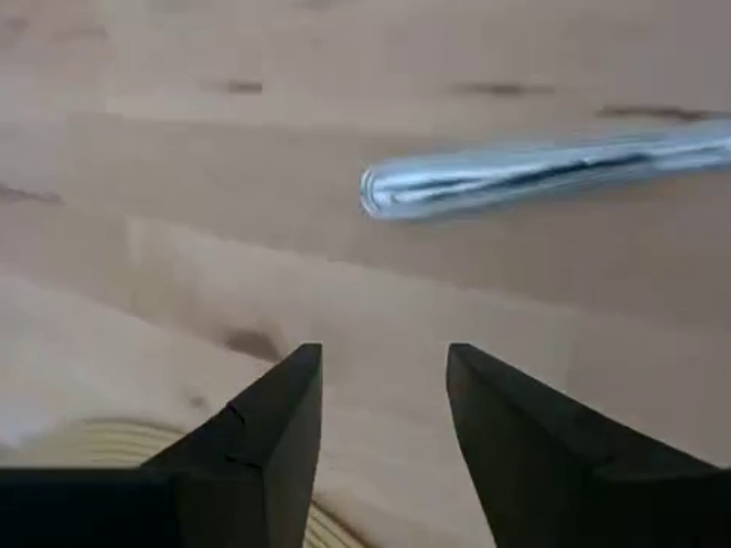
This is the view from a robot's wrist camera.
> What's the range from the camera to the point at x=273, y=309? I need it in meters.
0.190 meters.
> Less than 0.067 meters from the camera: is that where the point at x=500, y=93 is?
Nope.
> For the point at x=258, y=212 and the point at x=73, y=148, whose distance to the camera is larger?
The point at x=73, y=148.
